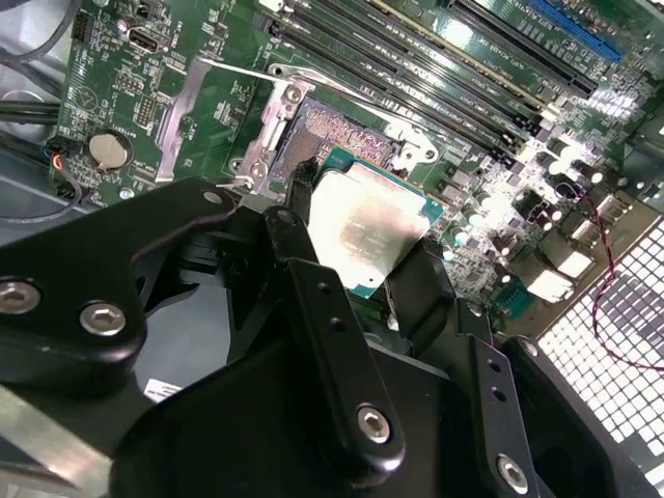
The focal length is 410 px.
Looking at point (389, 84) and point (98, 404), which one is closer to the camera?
point (98, 404)

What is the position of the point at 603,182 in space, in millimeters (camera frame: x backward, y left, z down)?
(-239, -160, -38)

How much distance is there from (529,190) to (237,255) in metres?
0.20

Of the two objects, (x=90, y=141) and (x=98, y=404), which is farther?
(x=90, y=141)

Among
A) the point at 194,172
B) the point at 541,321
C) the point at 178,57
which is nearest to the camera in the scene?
the point at 178,57

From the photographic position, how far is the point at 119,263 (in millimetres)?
73

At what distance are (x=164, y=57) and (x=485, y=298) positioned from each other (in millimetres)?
246

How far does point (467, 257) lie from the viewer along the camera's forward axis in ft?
0.88

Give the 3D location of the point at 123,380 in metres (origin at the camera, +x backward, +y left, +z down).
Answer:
(-0.063, 0.032, 0.021)

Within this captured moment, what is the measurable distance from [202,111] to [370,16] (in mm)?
98

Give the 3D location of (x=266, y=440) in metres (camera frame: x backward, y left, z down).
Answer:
(-0.062, 0.010, 0.029)

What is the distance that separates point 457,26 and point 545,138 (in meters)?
0.07

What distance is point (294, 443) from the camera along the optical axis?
6.4 cm

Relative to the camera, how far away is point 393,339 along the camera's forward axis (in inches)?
11.37

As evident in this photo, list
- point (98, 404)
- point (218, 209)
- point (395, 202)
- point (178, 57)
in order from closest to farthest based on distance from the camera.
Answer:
point (98, 404), point (218, 209), point (395, 202), point (178, 57)

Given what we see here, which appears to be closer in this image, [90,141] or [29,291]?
[29,291]

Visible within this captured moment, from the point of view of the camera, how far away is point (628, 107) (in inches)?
8.65

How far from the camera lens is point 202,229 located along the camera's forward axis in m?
0.10

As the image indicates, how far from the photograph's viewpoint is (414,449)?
7.3cm

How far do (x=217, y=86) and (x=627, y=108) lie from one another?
220 millimetres

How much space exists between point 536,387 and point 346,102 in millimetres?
164

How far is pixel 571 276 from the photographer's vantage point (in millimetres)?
243

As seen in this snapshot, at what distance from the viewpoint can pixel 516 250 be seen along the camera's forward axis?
0.27 m
